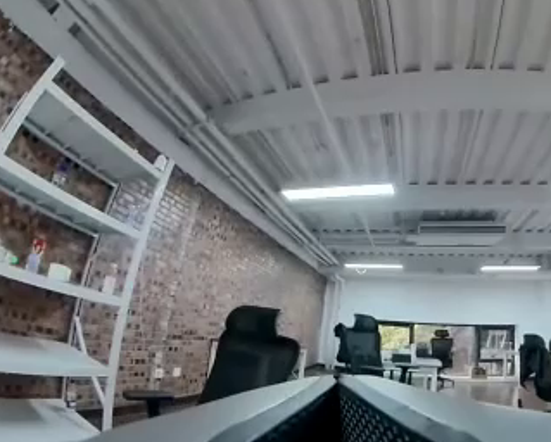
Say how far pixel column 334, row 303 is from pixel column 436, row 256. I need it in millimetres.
Around 2411 millimetres

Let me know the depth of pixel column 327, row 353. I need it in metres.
Around 5.407 metres

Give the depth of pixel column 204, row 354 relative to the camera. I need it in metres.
Around 2.849 metres

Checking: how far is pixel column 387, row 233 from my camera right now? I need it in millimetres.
Around 4474 millimetres

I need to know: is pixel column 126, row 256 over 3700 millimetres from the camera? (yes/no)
No

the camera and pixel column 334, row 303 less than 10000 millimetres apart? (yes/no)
Yes

